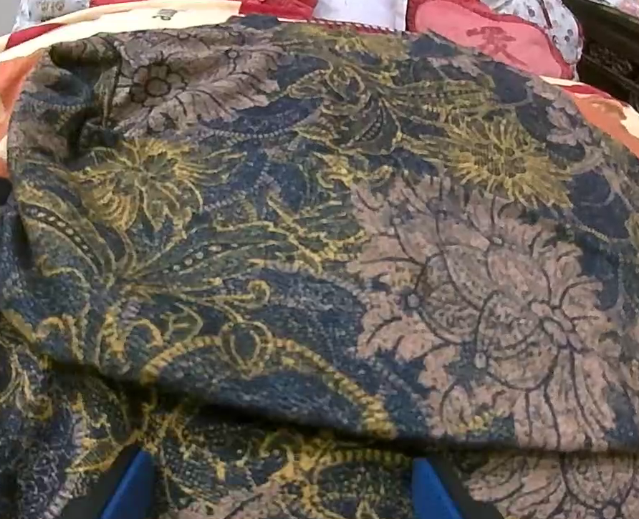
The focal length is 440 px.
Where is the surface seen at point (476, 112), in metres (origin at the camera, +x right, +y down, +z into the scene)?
(0.099, -0.096, 0.256)

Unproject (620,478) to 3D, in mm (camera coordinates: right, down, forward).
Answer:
(102, 65, 106)

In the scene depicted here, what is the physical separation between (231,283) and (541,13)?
46.26 inches

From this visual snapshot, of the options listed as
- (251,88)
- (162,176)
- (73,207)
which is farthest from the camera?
(251,88)

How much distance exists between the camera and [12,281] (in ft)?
0.39

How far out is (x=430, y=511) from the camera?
8.9 cm

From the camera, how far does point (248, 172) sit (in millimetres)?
196

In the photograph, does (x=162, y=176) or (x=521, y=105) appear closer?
(x=162, y=176)

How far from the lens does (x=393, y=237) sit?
17.1cm

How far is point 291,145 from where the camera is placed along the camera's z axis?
0.701 feet

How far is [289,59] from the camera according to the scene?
0.836 ft

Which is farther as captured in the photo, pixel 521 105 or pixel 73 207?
pixel 521 105

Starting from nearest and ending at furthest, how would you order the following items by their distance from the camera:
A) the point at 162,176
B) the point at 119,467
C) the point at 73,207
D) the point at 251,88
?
the point at 119,467
the point at 73,207
the point at 162,176
the point at 251,88

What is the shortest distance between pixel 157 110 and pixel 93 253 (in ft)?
0.40

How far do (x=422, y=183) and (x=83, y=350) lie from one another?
0.530 feet

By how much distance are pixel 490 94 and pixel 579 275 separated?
149 millimetres

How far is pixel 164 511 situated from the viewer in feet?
0.29

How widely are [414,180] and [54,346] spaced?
166 mm

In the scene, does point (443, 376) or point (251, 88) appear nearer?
point (443, 376)

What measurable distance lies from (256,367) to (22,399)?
6.8 cm

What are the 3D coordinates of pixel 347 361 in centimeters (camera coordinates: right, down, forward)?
(0.8, 2.9, 12.3)

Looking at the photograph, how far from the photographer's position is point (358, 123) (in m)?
0.23

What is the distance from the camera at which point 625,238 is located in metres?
0.21
